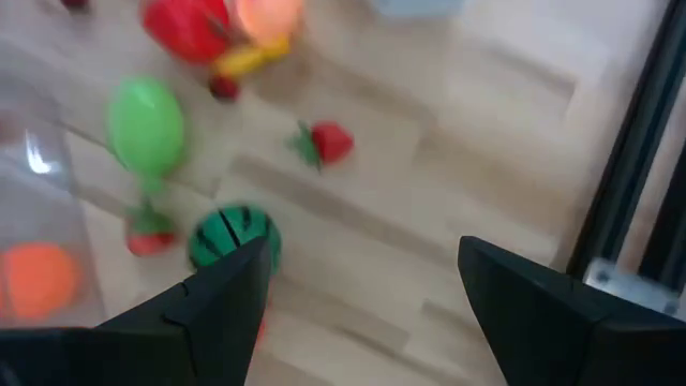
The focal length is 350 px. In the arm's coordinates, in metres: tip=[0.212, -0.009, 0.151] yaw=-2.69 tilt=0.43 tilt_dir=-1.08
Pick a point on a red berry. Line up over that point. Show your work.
Red berry: at (334, 143)
Where the gripper would land: (358, 228)
Error right in the picture ≈ -0.018 m
Error up in the picture ≈ 0.063 m
Picture right, in the arm's axes = (cos(yaw), sin(yaw)) = (cos(-2.69), sin(-2.69)) = (-0.900, -0.436)
Picture up, in the arm's axes = (-sin(yaw), cos(yaw)) = (0.436, -0.900)
Move = error right × picture right + error up × picture up = -0.018 × (-0.900, -0.436) + 0.063 × (0.436, -0.900) = (0.044, -0.049) m
New position = tip + move = (0.212, -0.009) + (0.044, -0.049) = (0.256, -0.058) m
Length of the move = √(0.044² + (-0.049)²) = 0.066 m
Lined up before moving (within 0.02 m)? 0.066 ≥ 0.02, so no
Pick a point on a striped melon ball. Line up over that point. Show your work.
Striped melon ball: at (239, 223)
Where the gripper would land: (358, 228)
Error right in the picture ≈ -0.079 m
Error up in the picture ≈ 0.005 m
Picture right, in the arm's axes = (cos(yaw), sin(yaw)) = (cos(-2.69), sin(-2.69)) = (-0.900, -0.436)
Picture up, in the arm's axes = (-sin(yaw), cos(yaw)) = (0.436, -0.900)
Move = error right × picture right + error up × picture up = -0.079 × (-0.900, -0.436) + 0.005 × (0.436, -0.900) = (0.073, 0.030) m
New position = tip + move = (0.212, -0.009) + (0.073, 0.030) = (0.285, 0.021) m
Length of the move = √(0.073² + 0.030²) = 0.079 m
Lined up before moving (within 0.02 m)? 0.079 ≥ 0.02, so no
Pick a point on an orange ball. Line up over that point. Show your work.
Orange ball: at (41, 268)
Where the gripper would land: (358, 228)
Error right in the picture ≈ -0.217 m
Error up in the picture ≈ -0.027 m
Picture right, in the arm's axes = (cos(yaw), sin(yaw)) = (cos(-2.69), sin(-2.69)) = (-0.900, -0.436)
Picture up, in the arm's axes = (-sin(yaw), cos(yaw)) = (0.436, -0.900)
Move = error right × picture right + error up × picture up = -0.217 × (-0.900, -0.436) + (-0.027) × (0.436, -0.900) = (0.184, 0.119) m
New position = tip + move = (0.212, -0.009) + (0.184, 0.119) = (0.396, 0.110) m
Length of the move = √(0.184² + 0.119²) = 0.219 m
Lined up before moving (within 0.02 m)? 0.219 ≥ 0.02, so no
